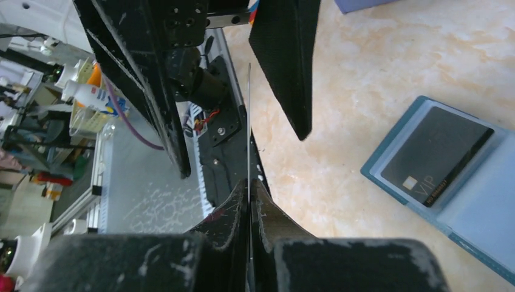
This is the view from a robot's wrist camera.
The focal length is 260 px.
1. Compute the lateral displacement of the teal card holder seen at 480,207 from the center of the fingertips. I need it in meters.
0.185 meters right.
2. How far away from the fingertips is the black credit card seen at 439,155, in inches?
About 7.7 inches.
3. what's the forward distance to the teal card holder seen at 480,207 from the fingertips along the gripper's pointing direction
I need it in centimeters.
About 1.8 centimeters.
